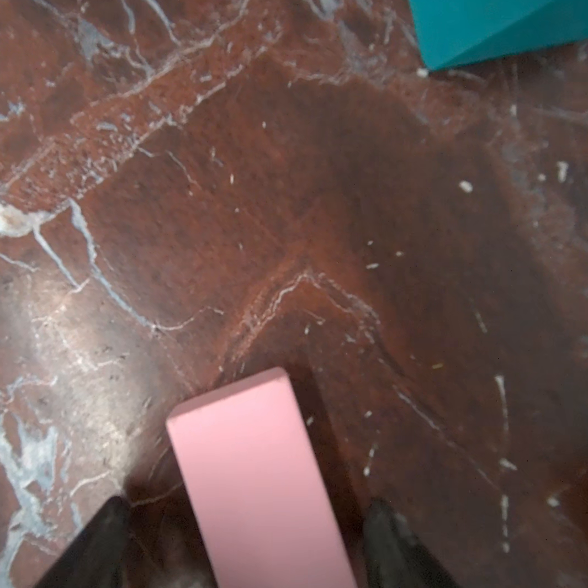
Query: What's the depth to the pink block near column 242, row 425? Round it.
Result: About 8 centimeters from the camera.
